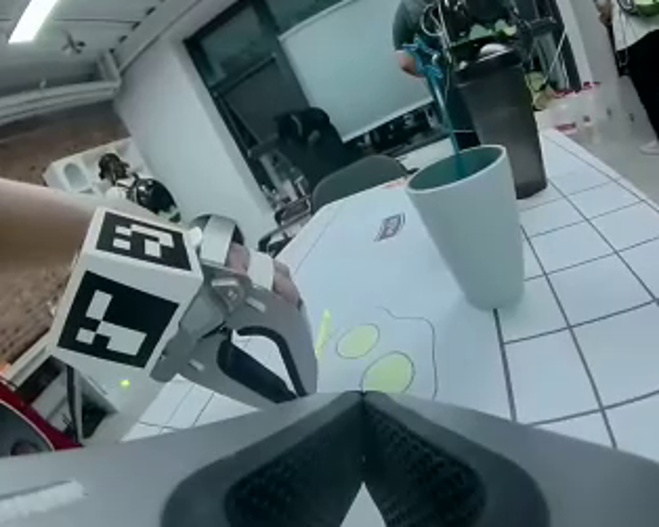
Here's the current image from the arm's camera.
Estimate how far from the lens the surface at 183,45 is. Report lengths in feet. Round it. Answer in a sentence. It's about 10 feet away.
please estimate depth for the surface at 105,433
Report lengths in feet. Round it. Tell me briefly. Roughly 7 feet.
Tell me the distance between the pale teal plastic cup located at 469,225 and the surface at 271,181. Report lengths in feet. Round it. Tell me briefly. Approximately 12 feet.
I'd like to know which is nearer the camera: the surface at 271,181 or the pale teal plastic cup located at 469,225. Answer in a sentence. The pale teal plastic cup located at 469,225 is closest.
